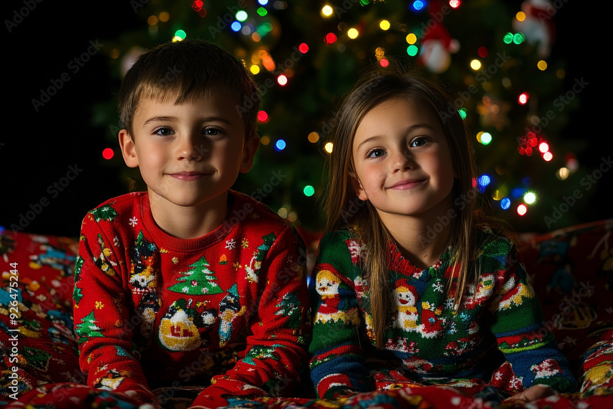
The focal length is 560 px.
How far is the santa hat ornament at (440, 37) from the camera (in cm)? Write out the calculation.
Opposite edges: (441, 2), (426, 67)
Physical size ~ 24.3 cm
Apparent size = sqrt((441 - 426)**2 + (67 - 2)**2) = 67 px
Distance = focal length * physical size / apparent size = 560 * 24.3 / 67 = 203.1 cm
